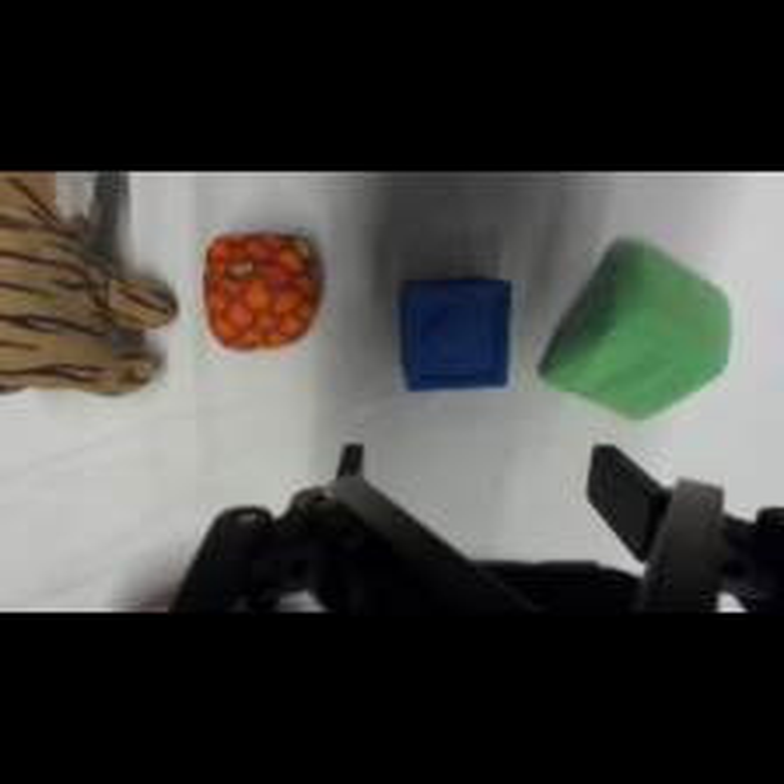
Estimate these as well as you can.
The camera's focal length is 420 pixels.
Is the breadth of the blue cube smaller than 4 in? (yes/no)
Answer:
yes
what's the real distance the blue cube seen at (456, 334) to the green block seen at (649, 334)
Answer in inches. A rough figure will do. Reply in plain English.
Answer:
The direct distance between the blue cube seen at (456, 334) and the green block seen at (649, 334) works out to 4 in.
